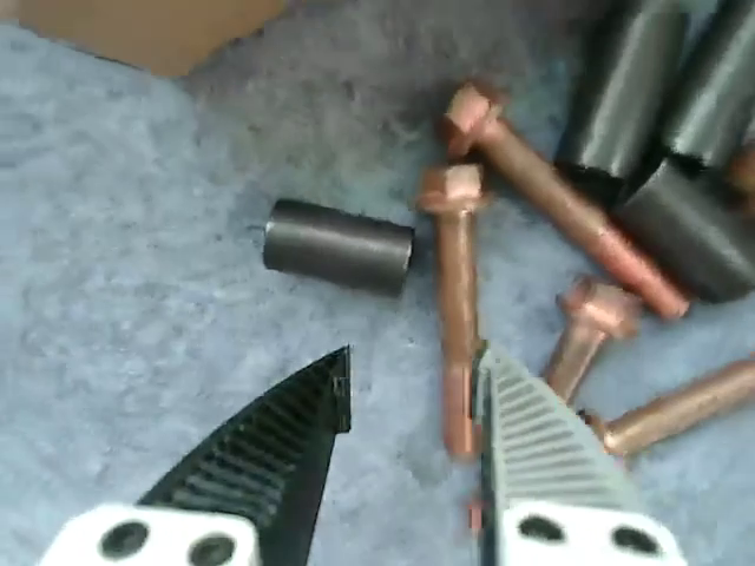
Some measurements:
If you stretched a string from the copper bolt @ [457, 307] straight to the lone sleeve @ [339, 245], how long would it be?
0.031 metres.
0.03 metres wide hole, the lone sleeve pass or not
Yes.
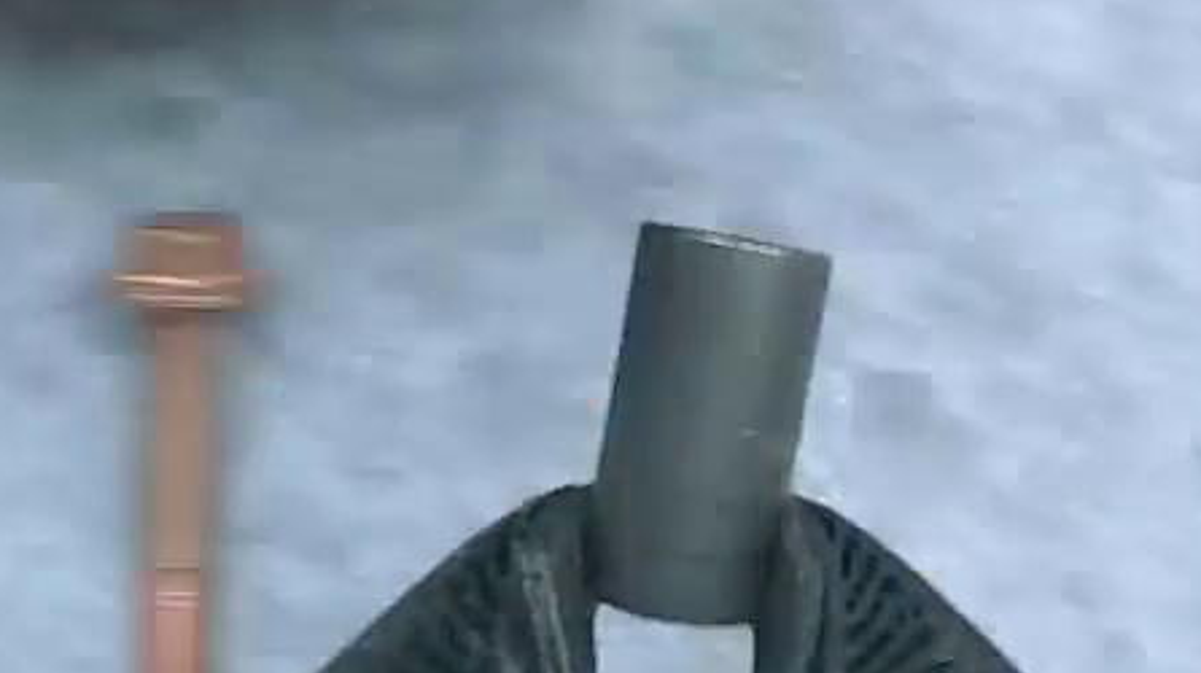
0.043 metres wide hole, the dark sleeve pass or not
Yes.
